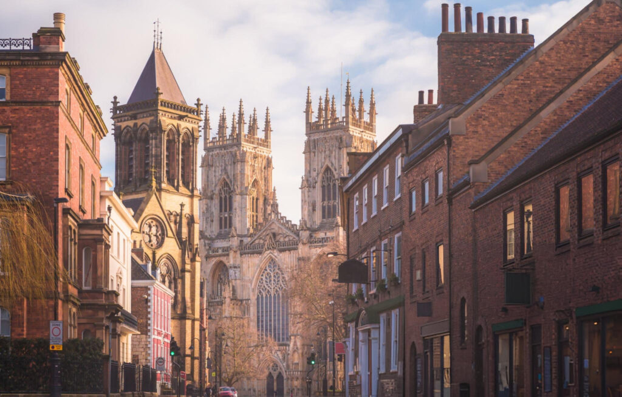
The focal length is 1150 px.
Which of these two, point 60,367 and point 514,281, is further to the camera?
point 60,367

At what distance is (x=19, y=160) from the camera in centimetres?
4112

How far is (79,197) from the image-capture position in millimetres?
46031

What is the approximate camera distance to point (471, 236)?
29.8 m

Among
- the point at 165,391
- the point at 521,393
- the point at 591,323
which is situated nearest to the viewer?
the point at 591,323

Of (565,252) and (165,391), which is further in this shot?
(165,391)

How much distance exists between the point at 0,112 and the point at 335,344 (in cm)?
2371

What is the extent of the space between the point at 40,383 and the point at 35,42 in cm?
1330

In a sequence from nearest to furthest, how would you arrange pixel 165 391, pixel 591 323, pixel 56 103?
pixel 591 323
pixel 56 103
pixel 165 391

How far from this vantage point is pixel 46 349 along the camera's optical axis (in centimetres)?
3638

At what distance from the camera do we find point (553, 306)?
23734 mm

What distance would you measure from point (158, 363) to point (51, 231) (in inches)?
472

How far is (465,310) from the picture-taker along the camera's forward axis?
101 ft

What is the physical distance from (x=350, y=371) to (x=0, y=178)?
16.5 meters

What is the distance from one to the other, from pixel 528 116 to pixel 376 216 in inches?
444

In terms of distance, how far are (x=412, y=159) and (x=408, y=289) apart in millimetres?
4229

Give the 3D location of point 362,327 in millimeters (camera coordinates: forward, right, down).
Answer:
(42125, 1895, 4698)

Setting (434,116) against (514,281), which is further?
(434,116)

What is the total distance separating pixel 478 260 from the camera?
29266mm

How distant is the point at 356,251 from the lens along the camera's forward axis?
46.6m

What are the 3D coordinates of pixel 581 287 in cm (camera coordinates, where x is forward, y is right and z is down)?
(2211, 518, 171)

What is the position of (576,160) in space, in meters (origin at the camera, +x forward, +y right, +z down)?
(22.50, 5.17, -0.73)

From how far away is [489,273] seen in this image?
28.3 meters
